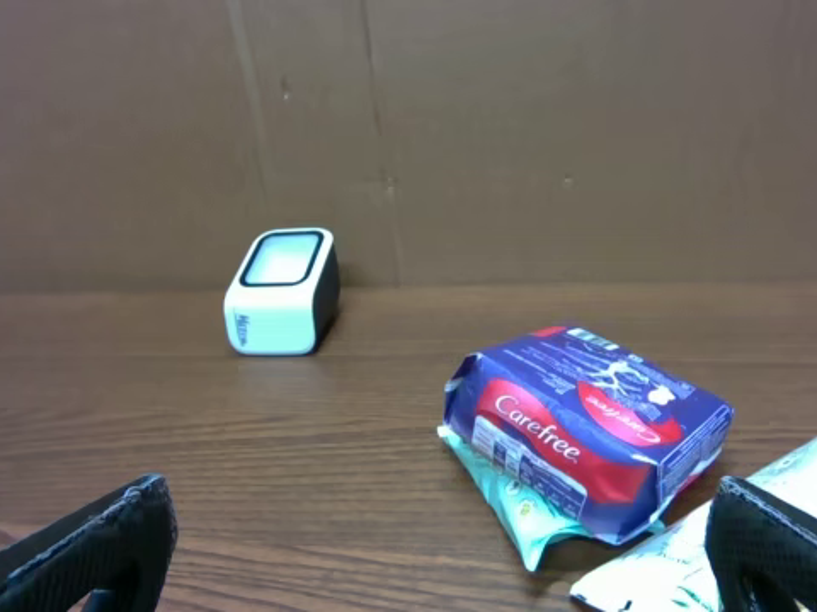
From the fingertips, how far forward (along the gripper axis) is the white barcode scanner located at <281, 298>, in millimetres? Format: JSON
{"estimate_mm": 394}
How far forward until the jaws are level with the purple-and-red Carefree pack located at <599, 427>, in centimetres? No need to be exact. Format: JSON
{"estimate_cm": 15}
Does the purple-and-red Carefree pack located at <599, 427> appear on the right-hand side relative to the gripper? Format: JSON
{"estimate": true}
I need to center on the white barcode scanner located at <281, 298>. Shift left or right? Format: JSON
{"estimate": "left"}
